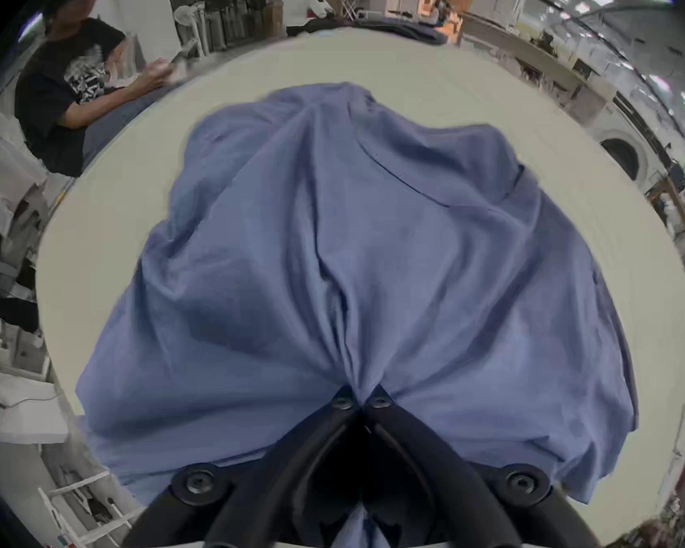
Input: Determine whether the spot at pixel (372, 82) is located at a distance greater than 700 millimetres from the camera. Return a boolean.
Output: False
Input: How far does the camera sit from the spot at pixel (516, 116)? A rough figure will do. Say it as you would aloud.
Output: Three hundred twenty-nine millimetres
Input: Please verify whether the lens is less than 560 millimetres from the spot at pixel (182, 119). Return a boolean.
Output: True
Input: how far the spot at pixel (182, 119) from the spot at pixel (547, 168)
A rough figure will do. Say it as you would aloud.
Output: Six hundred six millimetres
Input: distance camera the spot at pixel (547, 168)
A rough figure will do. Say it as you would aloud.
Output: Two hundred seventy-seven millimetres
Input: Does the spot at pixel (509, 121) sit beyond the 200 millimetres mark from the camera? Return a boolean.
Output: True
